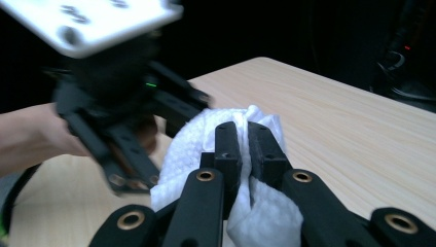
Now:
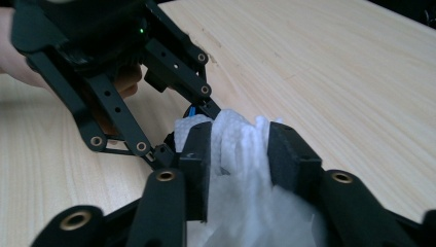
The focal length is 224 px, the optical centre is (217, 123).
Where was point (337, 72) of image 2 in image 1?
[285, 127]
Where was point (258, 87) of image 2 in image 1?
hidden
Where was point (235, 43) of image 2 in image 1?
hidden
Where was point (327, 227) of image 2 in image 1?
on the gripper
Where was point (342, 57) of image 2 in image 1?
[289, 115]
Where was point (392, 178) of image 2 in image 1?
hidden
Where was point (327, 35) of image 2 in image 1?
[278, 100]
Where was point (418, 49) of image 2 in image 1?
[344, 103]
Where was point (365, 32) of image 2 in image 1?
[307, 94]
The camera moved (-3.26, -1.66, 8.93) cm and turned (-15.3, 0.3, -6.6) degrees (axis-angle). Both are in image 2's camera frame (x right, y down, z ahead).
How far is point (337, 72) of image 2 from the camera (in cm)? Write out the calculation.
Match in image 1: (285, 127)
Lens distortion: small
Corrected for the turn = (285, 127) rotated by (15.3, -0.3, 6.6) degrees = (288, 74)
Shift in x = 288 - 337 = -49 px
Pixels from centre = 288 - 217 = 71 px
Depth = (focal length * move right - pixels from centre * move ahead) / shift = (224 * (-3.26) - 71 * 8.93) / (-49) = (-730.24 - 634.03) / (-49) = -1364.27 / (-49) = 27.8 cm
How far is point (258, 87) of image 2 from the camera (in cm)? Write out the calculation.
Match in image 1: hidden, so can't triangulate
Depth by eye ≈ 25.5 cm
